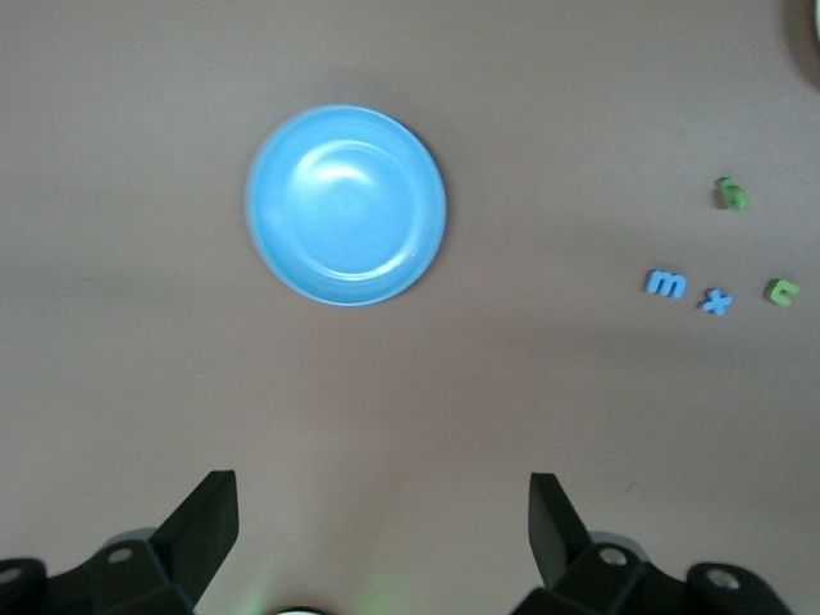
Operator: If we only count the gripper's forward direction, how far is the blue plate at (349,210) from the fingertips in millimetres? No need to be exact. Don't use digits.
Robot: Three hundred sixty-nine millimetres.
Operator: how much left or right till im lined up with the blue plate at (349,210)
[millimetres] No need to be exact. Don't use digits.
Robot: Left: fifty-eight millimetres.
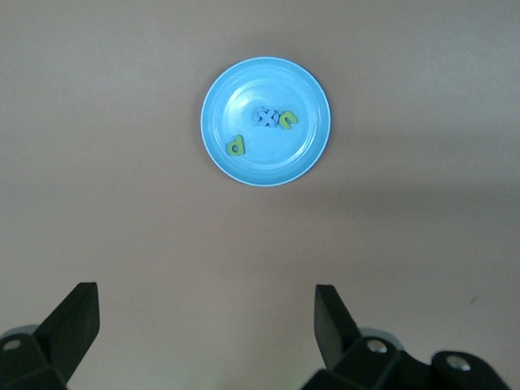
Operator: If we only count the gripper's forward direction, how far is the small green foam letter at (236,149) from the fingertips in millimetres? No need to be exact. Don't use digits.
Robot: Four hundred thirty-seven millimetres.
Operator: how much left or right till im lined up with the blue plate at (265,111)
[millimetres] No need to be exact. Don't use digits.
Robot: Right: sixty-seven millimetres.
